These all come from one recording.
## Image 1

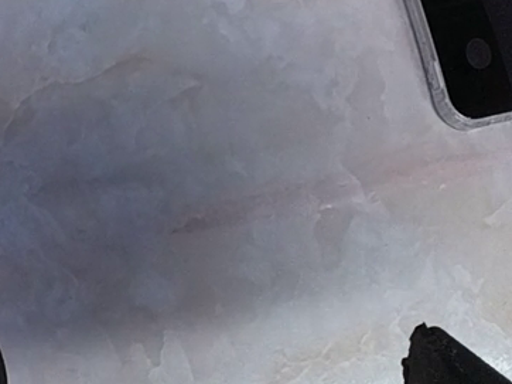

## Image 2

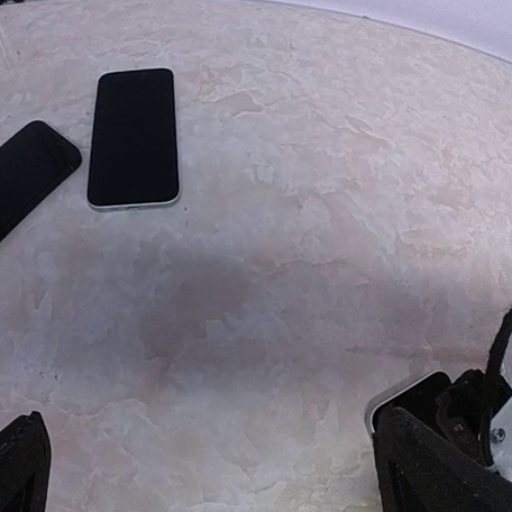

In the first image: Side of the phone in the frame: right.
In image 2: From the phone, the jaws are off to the right as seen in the photo.
